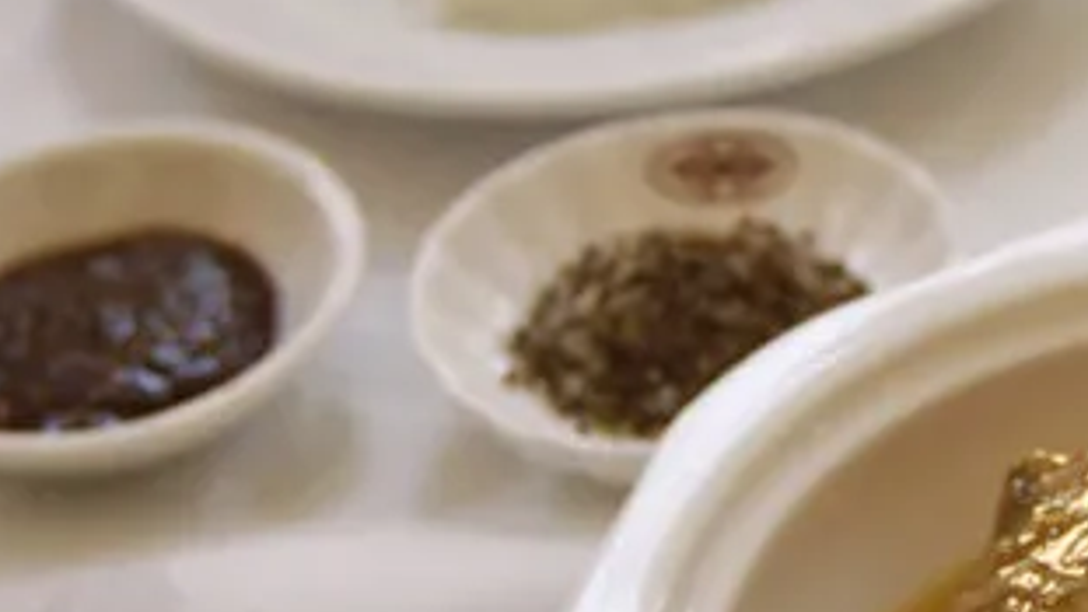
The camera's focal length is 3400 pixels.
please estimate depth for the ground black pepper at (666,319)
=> about 54 cm
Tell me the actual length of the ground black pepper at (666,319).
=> about 6 cm
